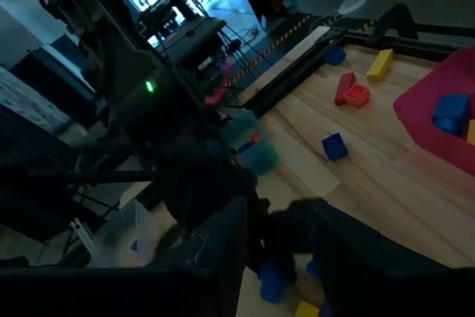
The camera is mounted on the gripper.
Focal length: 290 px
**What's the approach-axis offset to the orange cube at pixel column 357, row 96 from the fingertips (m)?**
Still 0.400 m.

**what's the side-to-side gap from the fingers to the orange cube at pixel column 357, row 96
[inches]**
Close to 6.6 in to the right.

